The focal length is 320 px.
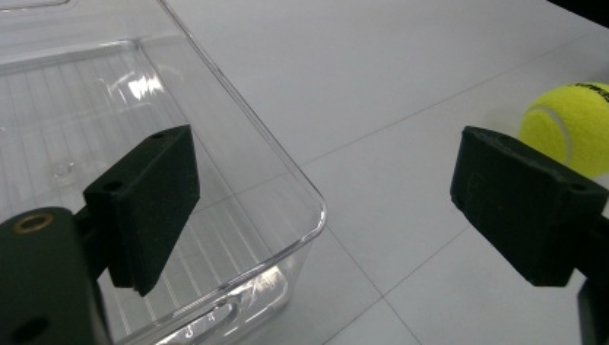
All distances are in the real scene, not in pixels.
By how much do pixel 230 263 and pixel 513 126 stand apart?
25.4cm

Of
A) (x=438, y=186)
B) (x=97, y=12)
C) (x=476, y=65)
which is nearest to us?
(x=438, y=186)

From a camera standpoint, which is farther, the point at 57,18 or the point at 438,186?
the point at 57,18

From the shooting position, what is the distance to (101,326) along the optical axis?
4.5 cm

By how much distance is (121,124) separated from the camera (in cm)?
18.7

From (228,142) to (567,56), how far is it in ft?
1.414

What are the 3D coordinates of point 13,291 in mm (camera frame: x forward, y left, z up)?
(48, 44, -18)

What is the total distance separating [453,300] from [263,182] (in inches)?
4.55

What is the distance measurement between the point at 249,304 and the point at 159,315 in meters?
0.036

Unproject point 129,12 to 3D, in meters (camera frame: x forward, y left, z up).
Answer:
(0.270, 0.152, 0.139)

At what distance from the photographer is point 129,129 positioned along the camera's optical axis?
18.6cm

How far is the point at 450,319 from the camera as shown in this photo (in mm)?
150

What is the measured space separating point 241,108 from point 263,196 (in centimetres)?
7.5

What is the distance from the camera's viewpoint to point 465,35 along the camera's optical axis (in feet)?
1.208

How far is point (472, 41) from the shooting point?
36.2cm

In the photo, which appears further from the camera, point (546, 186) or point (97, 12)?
point (97, 12)

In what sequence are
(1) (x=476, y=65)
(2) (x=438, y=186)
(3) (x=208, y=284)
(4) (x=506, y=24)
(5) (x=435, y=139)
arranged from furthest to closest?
(4) (x=506, y=24) → (1) (x=476, y=65) → (5) (x=435, y=139) → (2) (x=438, y=186) → (3) (x=208, y=284)

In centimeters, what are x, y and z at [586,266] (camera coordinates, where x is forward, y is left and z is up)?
(6.4, -5.8, -1.9)

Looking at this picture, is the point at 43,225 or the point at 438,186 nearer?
the point at 43,225

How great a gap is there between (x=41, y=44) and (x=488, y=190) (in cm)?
28.9

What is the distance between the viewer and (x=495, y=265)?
0.174m

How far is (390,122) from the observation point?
0.238m

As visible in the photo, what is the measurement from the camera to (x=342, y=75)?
267mm
